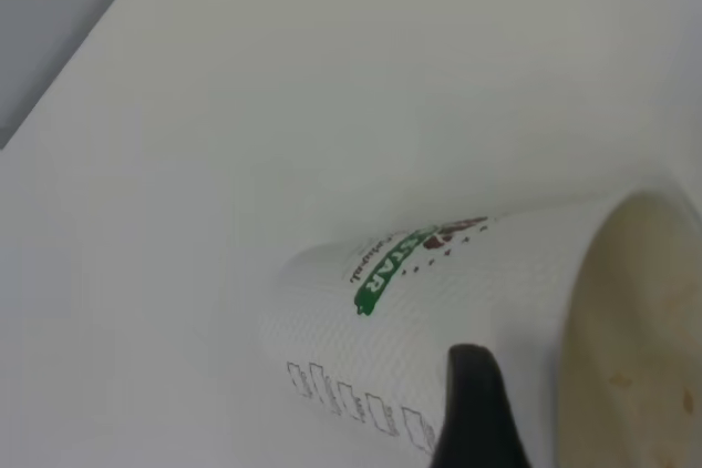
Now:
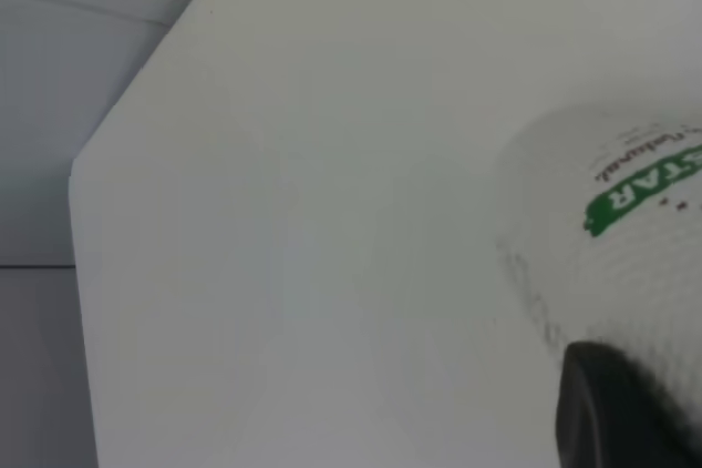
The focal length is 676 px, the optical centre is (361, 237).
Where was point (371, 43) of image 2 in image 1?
[204, 154]
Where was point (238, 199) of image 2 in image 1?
[91, 298]
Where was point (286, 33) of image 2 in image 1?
[128, 144]
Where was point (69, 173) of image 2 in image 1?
out of view
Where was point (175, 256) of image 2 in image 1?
[31, 359]
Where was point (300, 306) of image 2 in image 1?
[157, 395]
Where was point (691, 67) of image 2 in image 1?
[446, 174]
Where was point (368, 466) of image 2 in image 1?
out of view
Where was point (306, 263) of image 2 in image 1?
[160, 354]
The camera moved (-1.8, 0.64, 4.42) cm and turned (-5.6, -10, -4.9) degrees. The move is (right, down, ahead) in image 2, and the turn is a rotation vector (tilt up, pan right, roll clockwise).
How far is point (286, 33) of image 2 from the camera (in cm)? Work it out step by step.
Match in image 1: (128, 144)
Lens distortion: small
Corrected for the turn = (128, 144) rotated by (5.6, 10, 4.9) degrees = (262, 67)
Shift in y = 67 − 33 = 34 px
Pixels from centre = 67 − 237 = -170 px
Depth = (focal length × move down − pixels from centre × move ahead) ÷ shift = (676 × 0.64 − (-170) × 4.42) ÷ 34 = (432.64 − (-751.4)) ÷ 34 = 1184.04 ÷ 34 = 34.8 cm
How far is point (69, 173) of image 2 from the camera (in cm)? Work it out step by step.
Match in image 1: out of view, so can't triangulate
Estimated depth ≈ 65.5 cm
